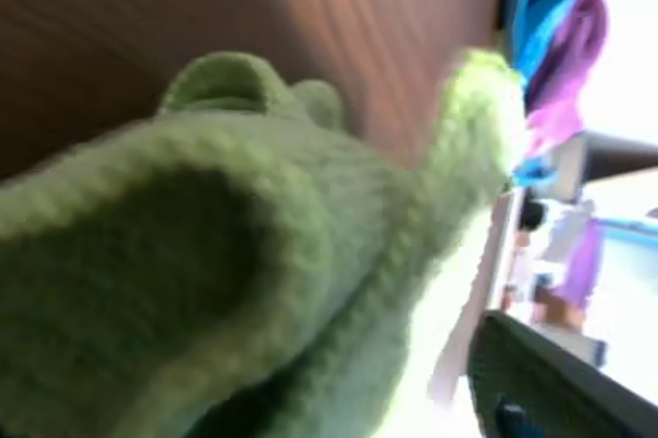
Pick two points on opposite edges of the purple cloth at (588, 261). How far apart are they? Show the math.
Actual size ~ 23.9 cm
Edges: (569, 301), (602, 234)
Size in pixels = sqrt((602 - 569)**2 + (301 - 234)**2) = 75 px
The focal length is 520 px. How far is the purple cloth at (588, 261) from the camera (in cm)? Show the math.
Depth = focal length * actual size / size in pixels = 520 * 23.9 / 75 = 165.7 cm
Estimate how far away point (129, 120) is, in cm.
10.7
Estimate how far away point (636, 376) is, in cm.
253.8
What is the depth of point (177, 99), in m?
0.112
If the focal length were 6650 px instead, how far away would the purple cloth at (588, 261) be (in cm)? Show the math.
Depth = focal length * actual size / size in pixels = 6650 * 23.9 / 75 = 2119.1 cm
